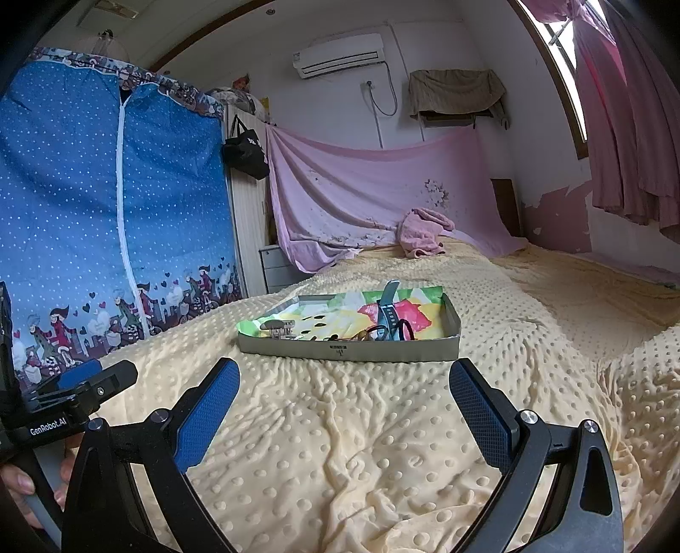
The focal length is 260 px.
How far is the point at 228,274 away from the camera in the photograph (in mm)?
1292

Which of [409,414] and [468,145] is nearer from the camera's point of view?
[409,414]

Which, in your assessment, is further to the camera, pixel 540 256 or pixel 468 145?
pixel 468 145

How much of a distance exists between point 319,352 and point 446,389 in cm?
18.4

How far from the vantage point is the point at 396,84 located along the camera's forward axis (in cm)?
166.0

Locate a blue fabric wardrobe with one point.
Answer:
[106, 213]

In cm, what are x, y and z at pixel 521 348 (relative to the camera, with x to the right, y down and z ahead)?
(24.8, 8.4, 29.1)

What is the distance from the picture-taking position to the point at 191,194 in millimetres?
1041

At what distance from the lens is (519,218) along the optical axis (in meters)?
1.601

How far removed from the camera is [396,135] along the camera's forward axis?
1790 millimetres

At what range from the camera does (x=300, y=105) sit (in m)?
1.896

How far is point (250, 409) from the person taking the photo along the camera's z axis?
10.82 inches

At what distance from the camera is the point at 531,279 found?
77.3 centimetres

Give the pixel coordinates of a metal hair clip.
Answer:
[279, 329]

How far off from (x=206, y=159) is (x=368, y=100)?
141.1 centimetres

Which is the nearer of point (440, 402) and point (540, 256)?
point (440, 402)

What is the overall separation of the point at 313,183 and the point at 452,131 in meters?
1.188

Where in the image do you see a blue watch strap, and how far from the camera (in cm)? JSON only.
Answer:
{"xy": [387, 315], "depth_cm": 36.4}

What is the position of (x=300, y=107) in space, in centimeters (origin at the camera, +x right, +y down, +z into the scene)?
(-36.4, -158.6, 190.1)

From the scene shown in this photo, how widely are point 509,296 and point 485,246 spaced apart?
3.632 feet
